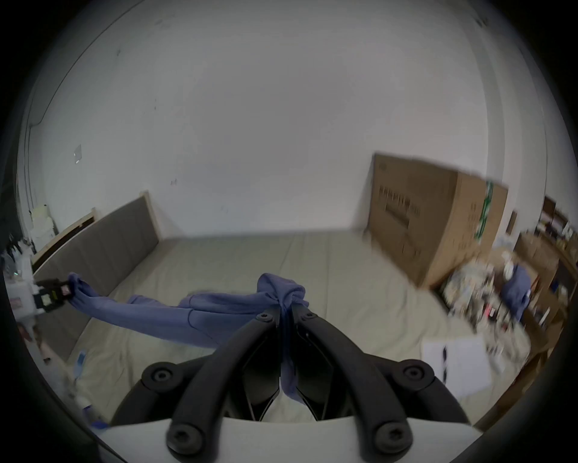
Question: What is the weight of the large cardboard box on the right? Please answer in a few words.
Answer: The photo cannot tell.

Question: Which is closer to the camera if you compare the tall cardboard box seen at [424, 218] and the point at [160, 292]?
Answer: the tall cardboard box seen at [424, 218]

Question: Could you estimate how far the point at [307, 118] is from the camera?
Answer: ~674 millimetres

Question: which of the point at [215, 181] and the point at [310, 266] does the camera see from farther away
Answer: the point at [215, 181]

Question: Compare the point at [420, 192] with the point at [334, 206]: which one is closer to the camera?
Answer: the point at [420, 192]

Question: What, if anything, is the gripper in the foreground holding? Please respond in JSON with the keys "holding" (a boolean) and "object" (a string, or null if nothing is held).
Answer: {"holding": true, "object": "blue fabric"}

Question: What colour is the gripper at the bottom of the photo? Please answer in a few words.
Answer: Black.

